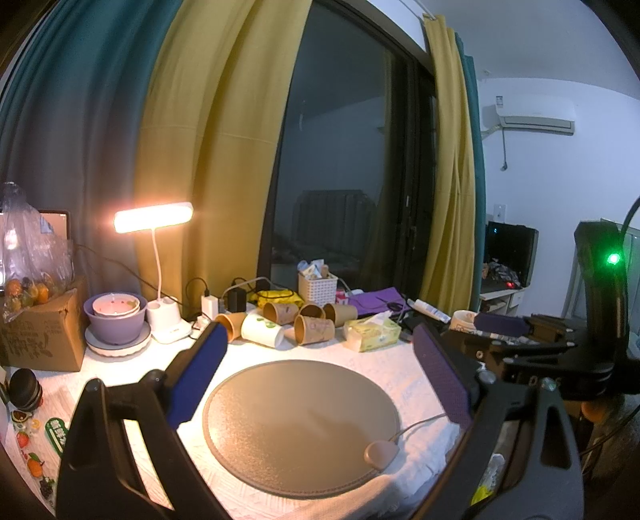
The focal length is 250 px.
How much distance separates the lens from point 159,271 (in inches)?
18.48

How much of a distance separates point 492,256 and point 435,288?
0.855 m

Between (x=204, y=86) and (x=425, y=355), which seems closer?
(x=425, y=355)

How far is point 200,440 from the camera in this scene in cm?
24.0

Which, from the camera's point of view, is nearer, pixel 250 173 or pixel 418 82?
pixel 250 173

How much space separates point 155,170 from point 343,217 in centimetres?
78.9

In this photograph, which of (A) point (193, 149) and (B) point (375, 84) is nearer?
(A) point (193, 149)

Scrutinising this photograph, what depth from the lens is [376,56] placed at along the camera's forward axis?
39.30 inches

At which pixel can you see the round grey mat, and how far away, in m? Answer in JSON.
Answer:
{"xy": [300, 428], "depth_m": 0.300}

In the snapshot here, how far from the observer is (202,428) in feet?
0.865

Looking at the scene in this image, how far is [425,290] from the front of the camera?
1.218 metres

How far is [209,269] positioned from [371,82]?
1178 millimetres

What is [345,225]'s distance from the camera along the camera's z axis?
3.558 ft

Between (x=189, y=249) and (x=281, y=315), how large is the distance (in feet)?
0.978

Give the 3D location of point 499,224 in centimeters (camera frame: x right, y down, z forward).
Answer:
(144.9, -26.8, 156.0)

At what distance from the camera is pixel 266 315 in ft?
2.143

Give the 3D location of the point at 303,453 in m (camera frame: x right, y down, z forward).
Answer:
(-0.021, 0.263, 0.253)

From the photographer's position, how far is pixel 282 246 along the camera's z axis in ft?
2.791
